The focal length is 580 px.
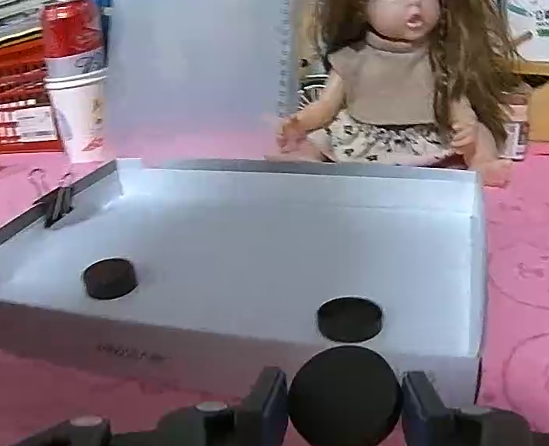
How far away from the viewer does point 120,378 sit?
0.26 m

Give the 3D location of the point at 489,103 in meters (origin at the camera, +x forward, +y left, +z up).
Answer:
(0.485, -0.190, 0.108)

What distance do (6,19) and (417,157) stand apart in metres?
0.52

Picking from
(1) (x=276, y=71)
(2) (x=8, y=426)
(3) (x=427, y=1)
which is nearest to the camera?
(2) (x=8, y=426)

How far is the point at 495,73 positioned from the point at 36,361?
0.44 meters

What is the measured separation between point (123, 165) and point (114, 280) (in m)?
0.18

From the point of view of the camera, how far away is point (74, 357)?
269mm

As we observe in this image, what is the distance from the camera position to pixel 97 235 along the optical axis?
41.6 centimetres

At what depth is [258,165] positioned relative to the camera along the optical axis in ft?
1.48

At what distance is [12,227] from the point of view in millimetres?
374

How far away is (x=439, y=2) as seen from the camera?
18.62 inches

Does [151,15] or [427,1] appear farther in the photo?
[151,15]

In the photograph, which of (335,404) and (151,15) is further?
(151,15)

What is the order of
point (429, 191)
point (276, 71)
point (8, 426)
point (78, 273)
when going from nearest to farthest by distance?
point (8, 426) < point (78, 273) < point (429, 191) < point (276, 71)

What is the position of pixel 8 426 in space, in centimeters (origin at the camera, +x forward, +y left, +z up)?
(23.5, 12.5, -9.1)

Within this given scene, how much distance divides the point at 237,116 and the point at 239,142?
2.6 cm

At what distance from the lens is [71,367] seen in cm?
27.4

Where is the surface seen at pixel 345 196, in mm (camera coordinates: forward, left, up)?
(431, -53, 20)

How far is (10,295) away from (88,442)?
294 millimetres

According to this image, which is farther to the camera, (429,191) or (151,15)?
(151,15)

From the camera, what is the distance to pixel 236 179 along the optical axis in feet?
1.50

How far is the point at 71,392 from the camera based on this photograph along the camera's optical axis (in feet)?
0.84

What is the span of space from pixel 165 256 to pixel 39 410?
0.15 meters
